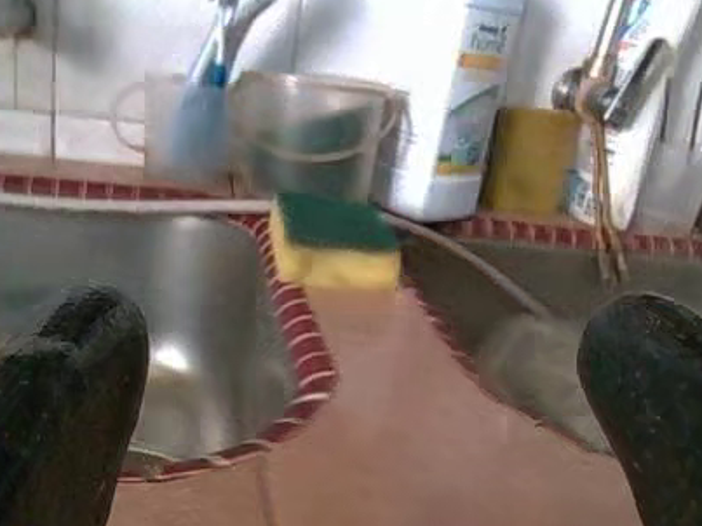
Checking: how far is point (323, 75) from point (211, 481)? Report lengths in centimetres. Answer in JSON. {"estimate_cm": 38.9}
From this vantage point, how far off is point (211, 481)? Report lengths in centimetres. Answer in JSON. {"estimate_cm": 21.7}
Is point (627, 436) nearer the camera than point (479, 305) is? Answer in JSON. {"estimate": true}
